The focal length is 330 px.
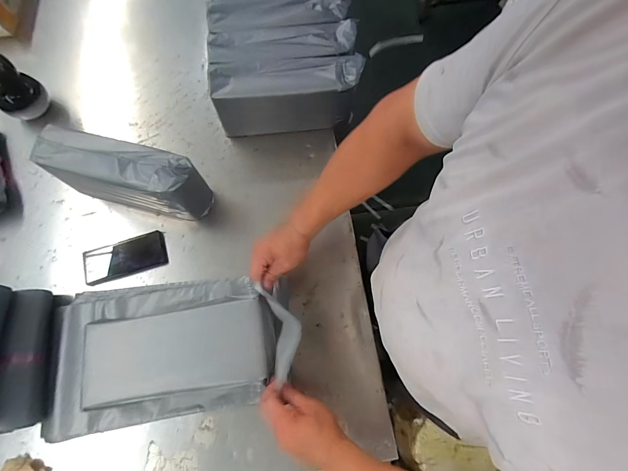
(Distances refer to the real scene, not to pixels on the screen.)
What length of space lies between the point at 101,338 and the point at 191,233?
26.0 centimetres

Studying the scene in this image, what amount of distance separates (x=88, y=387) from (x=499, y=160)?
65.5cm

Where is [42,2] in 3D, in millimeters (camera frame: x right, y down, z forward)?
(-836, -715, 983)

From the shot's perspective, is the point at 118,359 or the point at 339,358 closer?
the point at 118,359

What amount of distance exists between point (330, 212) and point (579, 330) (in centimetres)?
37.9

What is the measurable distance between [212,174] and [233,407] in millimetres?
484

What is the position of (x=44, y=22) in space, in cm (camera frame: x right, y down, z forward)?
(-82.5, -65.2, 97.9)

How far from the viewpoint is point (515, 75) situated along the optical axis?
9.57 inches

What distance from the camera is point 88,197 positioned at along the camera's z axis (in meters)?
0.746

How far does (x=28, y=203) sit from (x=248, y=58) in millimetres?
607

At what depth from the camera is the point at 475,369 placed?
0.282 meters

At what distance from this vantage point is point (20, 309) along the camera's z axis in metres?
0.604

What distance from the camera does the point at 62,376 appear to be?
62.3cm

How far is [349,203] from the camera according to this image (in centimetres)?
53.2

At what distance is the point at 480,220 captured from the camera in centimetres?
26.0

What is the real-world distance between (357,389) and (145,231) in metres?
0.559

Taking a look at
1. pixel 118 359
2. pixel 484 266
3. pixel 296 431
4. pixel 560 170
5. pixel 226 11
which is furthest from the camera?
pixel 226 11

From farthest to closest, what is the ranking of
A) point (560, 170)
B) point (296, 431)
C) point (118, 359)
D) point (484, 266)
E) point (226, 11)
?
point (226, 11)
point (118, 359)
point (296, 431)
point (484, 266)
point (560, 170)

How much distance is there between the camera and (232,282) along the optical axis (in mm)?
663

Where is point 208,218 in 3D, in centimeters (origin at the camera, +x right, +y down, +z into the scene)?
(-23.6, -3.9, 73.0)

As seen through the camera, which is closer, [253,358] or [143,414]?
[253,358]

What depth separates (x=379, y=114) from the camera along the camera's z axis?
0.448 m

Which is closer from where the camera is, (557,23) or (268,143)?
(557,23)
